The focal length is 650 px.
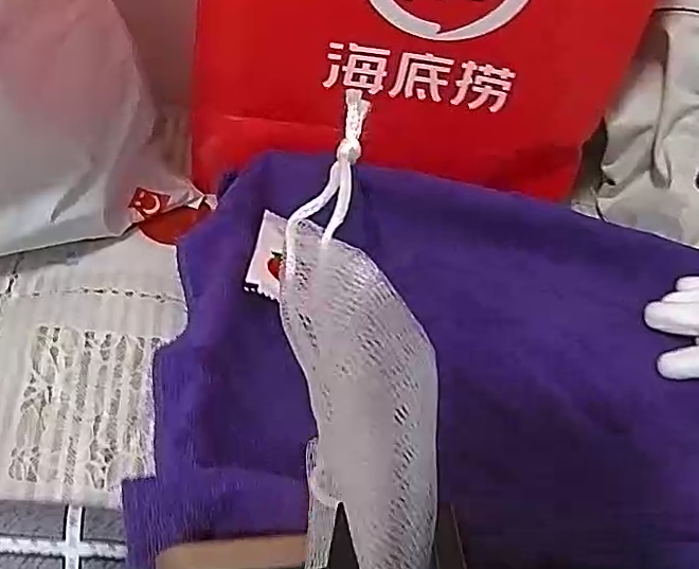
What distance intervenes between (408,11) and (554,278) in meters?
0.169

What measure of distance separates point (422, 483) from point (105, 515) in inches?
5.74

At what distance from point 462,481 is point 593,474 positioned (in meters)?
0.066

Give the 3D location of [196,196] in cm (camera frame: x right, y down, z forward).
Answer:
(-8.7, -5.1, 36.1)

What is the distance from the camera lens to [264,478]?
19.6 centimetres

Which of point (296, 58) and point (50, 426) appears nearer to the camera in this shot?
point (50, 426)

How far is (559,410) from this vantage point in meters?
0.294

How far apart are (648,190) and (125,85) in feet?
1.034

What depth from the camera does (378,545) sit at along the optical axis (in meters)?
0.108

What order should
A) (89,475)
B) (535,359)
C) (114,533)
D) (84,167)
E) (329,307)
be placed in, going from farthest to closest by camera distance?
1. (535,359)
2. (84,167)
3. (89,475)
4. (114,533)
5. (329,307)

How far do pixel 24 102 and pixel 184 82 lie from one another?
142 millimetres

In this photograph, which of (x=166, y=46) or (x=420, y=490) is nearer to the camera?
(x=420, y=490)

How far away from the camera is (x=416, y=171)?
360 mm

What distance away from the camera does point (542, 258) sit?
36.2 centimetres

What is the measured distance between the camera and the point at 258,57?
30.8 centimetres

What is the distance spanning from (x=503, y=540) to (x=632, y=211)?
0.267 meters

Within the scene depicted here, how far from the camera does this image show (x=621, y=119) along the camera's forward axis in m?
0.375

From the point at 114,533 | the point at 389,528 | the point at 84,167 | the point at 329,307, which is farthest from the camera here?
the point at 84,167

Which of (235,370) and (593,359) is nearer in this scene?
(235,370)

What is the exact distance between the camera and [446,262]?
13.82 inches

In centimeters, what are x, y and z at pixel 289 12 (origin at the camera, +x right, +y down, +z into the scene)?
(-2.9, -13.0, 29.1)

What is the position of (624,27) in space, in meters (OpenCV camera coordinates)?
(0.139, -0.138, 0.299)

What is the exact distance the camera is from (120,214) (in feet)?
1.053
